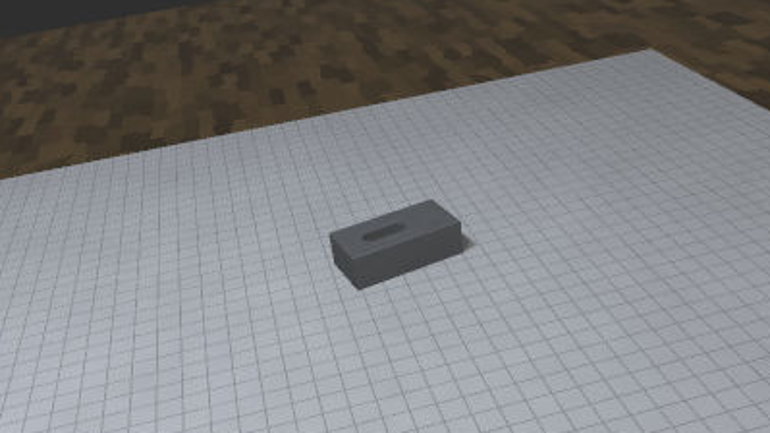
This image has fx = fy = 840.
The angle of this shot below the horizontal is 28 degrees.
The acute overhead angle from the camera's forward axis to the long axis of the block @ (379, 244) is 69 degrees.
